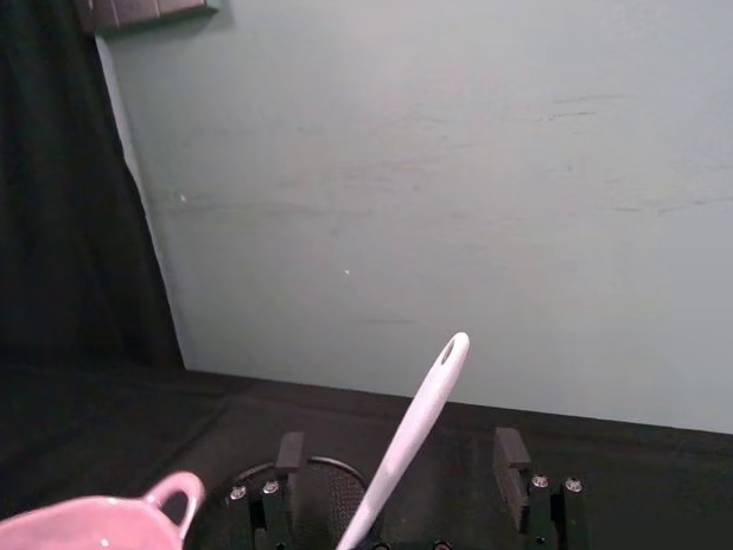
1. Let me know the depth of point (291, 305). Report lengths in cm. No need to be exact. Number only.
89
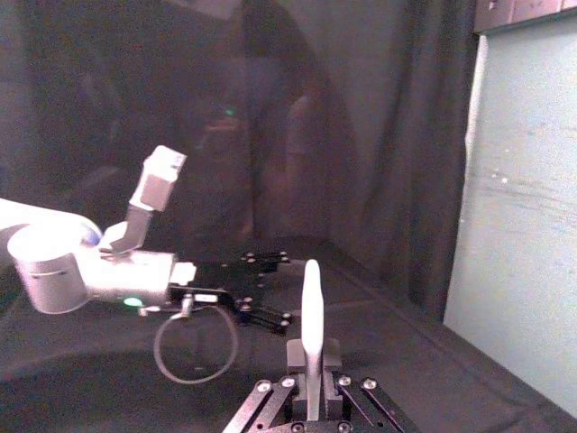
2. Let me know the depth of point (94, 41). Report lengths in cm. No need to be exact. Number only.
68
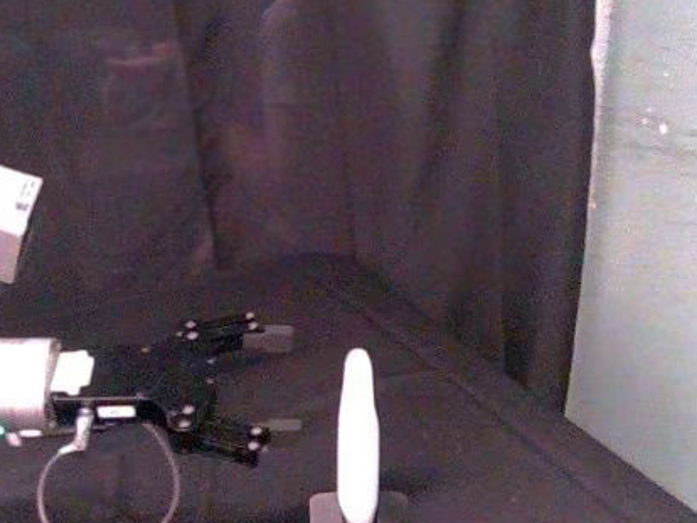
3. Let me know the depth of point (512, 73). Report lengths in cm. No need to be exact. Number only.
85
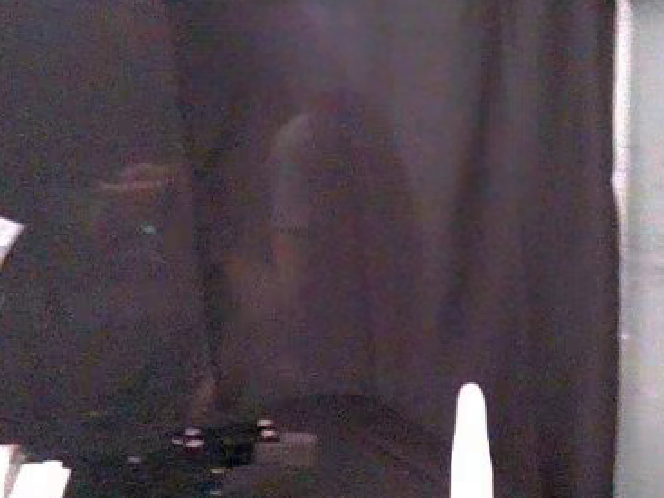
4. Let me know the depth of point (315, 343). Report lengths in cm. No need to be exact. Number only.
90
